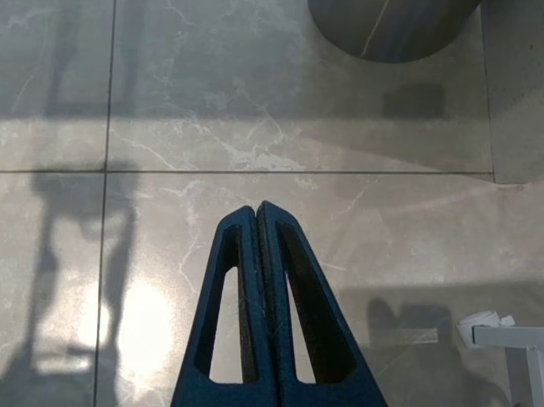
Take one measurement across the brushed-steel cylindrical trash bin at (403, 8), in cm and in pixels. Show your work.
Actual size: about 19.5 cm
Opposite edges: (310, 8), (473, 8)
Size in pixels = 473 - 310 = 163 px
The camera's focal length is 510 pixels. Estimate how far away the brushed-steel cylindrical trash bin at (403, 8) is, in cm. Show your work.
Depth = focal length * actual size / size in pixels = 510 * 19.5 / 163 = 61.0 cm
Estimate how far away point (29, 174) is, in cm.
66.6
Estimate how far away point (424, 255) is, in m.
0.62
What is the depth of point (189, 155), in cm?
66.1
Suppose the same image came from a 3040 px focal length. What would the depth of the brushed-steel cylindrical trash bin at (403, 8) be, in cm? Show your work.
Depth = focal length * actual size / size in pixels = 3040 * 19.5 / 163 = 363.7 cm
